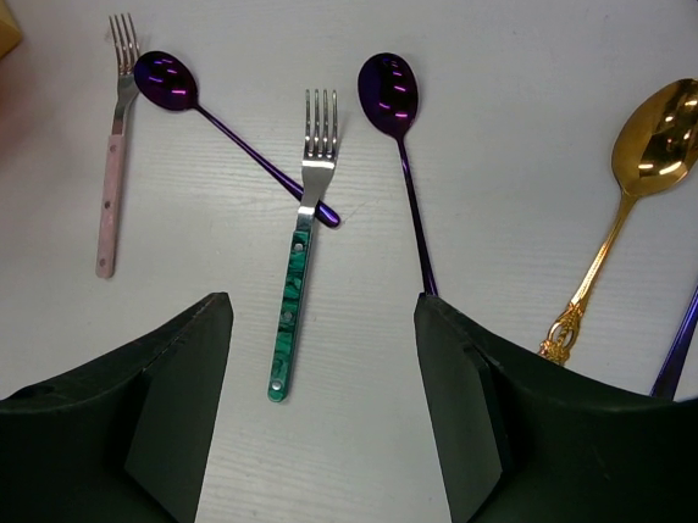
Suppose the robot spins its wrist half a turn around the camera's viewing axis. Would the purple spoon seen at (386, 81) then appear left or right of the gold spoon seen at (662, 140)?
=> Right.
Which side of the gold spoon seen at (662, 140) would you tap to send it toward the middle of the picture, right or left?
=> Right.
